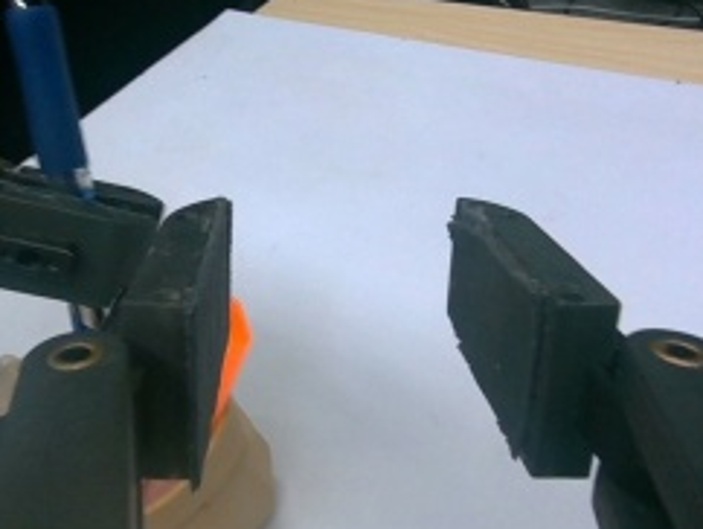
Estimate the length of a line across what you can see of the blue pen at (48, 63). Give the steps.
Physical span ≈ 1.2 cm
Opposite edges: (17, 70), (68, 59)
Span in the image = √((68 - 17)² + (70 - 59)²) = 52 px
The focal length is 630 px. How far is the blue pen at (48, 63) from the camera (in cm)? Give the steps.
Depth = focal length × physical span / span in the image = 630 × 1.2 / 52 = 14.5 cm
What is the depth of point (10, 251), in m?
0.143
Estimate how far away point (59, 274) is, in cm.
14.6
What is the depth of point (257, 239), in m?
0.378
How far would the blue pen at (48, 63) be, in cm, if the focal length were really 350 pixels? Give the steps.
Depth = focal length × physical span / span in the image = 350 × 1.2 / 52 = 8.1 cm
